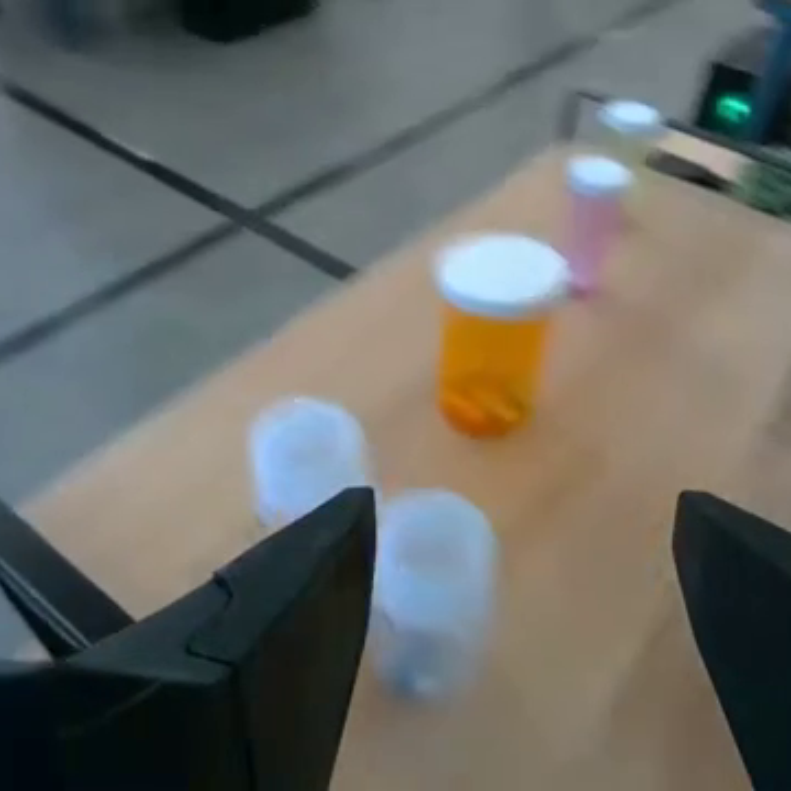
Q: How far is the pink bottle located at (598, 176) beyond where the jaws currently end, along the gripper axis?
A: 24.0 cm
Q: Sideways, where's the pink bottle located at (598, 176) compared to the fingertips?
A: 4.5 cm right
Q: What left-right and up-down translation of the end effector aligns it with the white cap located at (502, 273), leaving depth alone?
A: 0.1 cm left and 1.3 cm up
Q: Does the robot need to move its hand up or down, as its camera sees things, to point at the pink bottle located at (598, 176)?
A: up
Q: i need the depth for the white cap located at (502, 273)
A: 24.9 cm
